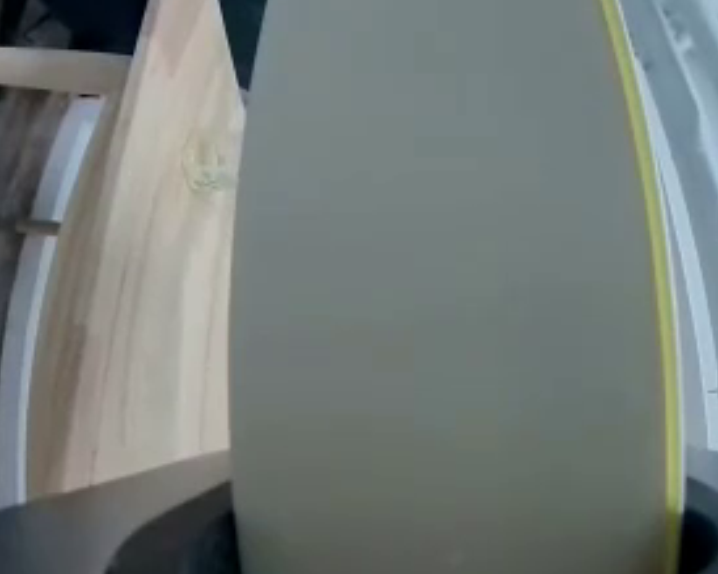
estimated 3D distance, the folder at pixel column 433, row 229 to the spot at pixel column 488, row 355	2.6 cm
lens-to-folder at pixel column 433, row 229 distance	7.3 cm
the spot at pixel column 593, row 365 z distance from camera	6.6 cm
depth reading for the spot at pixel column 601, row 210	6.5 cm
